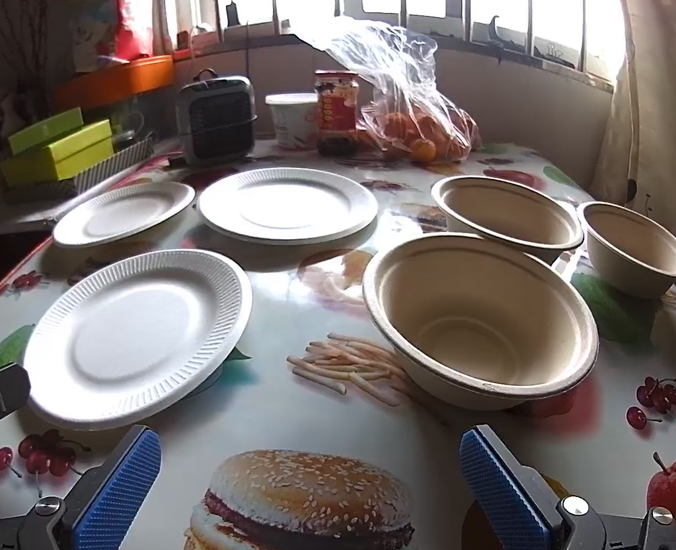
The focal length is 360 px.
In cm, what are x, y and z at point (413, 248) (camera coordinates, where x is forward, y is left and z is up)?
(21.9, -4.6, 1.7)

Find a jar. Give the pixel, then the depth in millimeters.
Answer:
[336, 109], 496 millimeters

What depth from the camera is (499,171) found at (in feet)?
1.712

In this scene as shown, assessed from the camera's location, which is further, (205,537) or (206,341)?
(206,341)

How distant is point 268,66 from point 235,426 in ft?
2.618

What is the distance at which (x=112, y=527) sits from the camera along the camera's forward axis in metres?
0.059

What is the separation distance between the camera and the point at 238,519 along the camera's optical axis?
0.395 ft

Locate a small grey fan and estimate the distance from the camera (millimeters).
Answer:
(217, 118), 474 millimeters

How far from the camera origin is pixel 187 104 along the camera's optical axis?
440 millimetres

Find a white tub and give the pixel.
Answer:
(291, 118)

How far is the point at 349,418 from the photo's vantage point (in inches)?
6.58

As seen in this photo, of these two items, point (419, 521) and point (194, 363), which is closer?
point (419, 521)

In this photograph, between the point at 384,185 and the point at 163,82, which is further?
the point at 163,82

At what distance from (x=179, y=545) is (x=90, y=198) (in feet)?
1.947

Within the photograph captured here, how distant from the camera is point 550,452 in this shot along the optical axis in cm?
14.5

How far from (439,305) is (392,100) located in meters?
0.422

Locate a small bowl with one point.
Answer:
(638, 248)

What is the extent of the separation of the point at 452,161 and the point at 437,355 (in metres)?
0.420

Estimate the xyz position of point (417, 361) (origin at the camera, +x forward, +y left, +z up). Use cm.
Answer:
(13.9, -3.2, -3.4)

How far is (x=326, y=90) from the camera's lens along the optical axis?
48.1 centimetres

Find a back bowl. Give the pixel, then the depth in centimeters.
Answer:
[506,218], 31.3 centimeters

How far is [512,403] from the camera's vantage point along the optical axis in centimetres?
14.8
